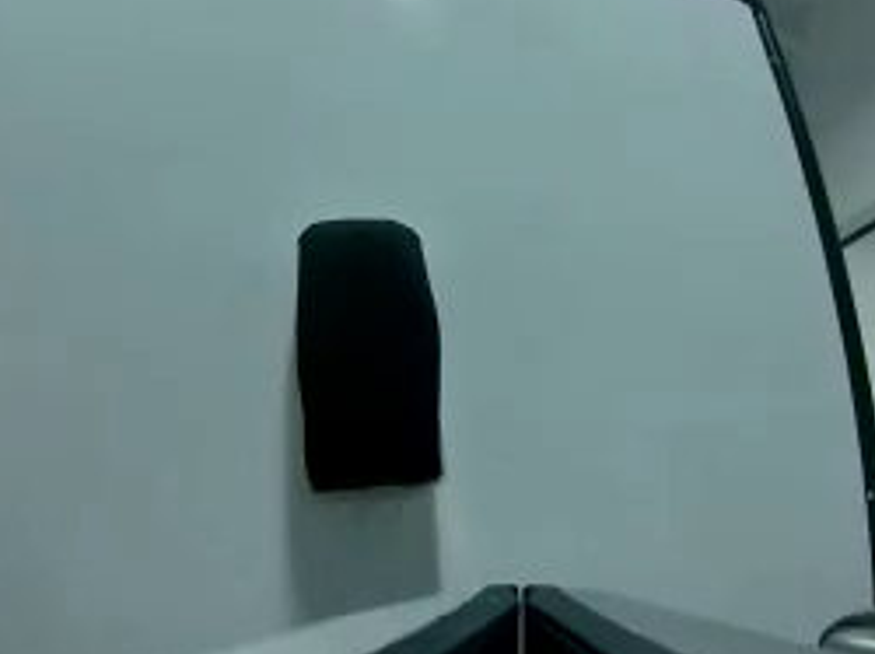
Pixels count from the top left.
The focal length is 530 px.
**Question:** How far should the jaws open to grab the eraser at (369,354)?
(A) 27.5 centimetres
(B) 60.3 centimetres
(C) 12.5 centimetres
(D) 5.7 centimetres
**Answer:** D

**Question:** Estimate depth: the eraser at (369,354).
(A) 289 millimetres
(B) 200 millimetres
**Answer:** B

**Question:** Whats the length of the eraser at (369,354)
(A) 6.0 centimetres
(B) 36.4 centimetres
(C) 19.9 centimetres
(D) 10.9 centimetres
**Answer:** D

